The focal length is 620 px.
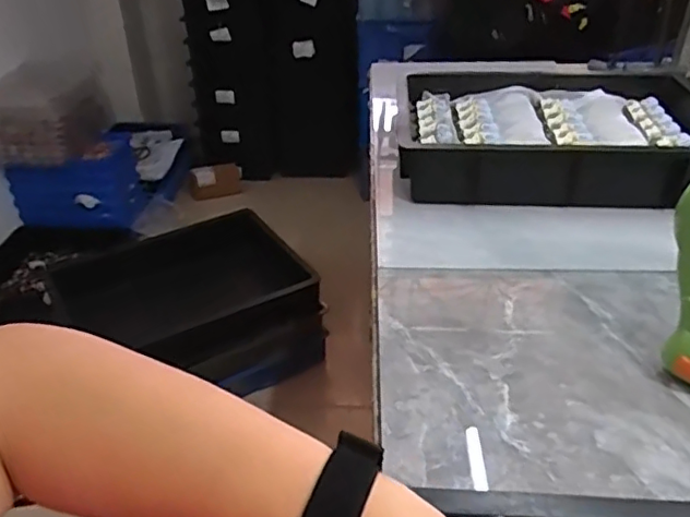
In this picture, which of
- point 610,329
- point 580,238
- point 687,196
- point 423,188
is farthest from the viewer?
point 423,188

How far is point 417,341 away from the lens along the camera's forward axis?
0.62m

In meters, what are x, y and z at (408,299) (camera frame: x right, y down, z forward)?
(0.070, 0.045, 0.686)

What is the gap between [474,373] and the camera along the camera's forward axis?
580mm

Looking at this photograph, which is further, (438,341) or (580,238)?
(580,238)

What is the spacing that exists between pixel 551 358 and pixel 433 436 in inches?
6.12

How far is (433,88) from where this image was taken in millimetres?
1146

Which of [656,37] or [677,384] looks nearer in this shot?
[677,384]

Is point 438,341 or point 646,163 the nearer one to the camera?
point 438,341

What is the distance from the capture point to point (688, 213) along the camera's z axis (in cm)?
51.0

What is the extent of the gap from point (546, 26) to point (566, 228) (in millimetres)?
985

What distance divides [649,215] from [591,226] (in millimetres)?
74

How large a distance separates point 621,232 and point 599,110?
28.9 cm

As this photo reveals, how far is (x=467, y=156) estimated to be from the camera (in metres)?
0.82

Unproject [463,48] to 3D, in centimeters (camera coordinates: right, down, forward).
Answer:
(36.6, -65.1, 193.7)

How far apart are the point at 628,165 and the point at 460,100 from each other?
1.150 feet

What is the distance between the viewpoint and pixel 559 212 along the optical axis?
83.6 cm

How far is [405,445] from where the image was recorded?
0.51 meters

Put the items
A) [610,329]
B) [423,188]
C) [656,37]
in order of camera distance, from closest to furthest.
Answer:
[610,329]
[423,188]
[656,37]

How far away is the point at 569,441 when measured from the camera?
1.674ft

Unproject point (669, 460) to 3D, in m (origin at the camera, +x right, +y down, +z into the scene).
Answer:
(0.254, 0.159, 0.495)

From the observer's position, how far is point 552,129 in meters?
0.94

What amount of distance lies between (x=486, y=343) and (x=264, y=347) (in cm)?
114.5
